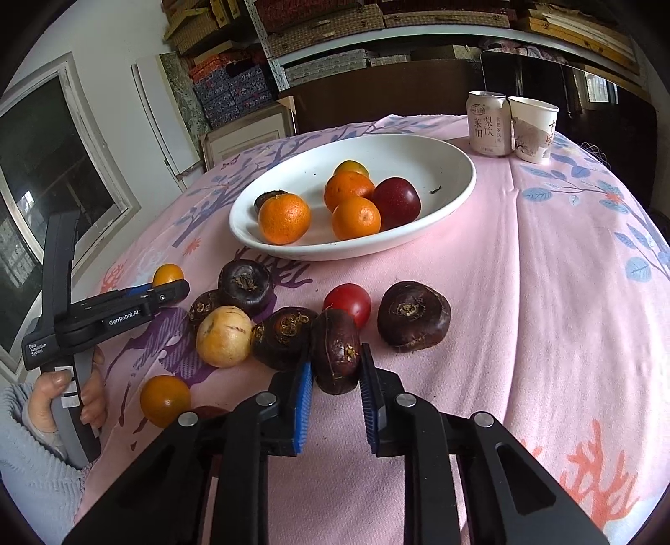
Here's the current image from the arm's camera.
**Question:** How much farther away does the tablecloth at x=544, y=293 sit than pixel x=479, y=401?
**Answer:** 2.4 cm

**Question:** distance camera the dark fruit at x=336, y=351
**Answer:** 10.9 cm

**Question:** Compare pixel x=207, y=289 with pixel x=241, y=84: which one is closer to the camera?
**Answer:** Pixel x=207, y=289

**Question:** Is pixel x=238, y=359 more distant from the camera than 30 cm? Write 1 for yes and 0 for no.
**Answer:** 0

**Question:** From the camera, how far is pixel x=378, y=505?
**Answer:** 8.4 cm

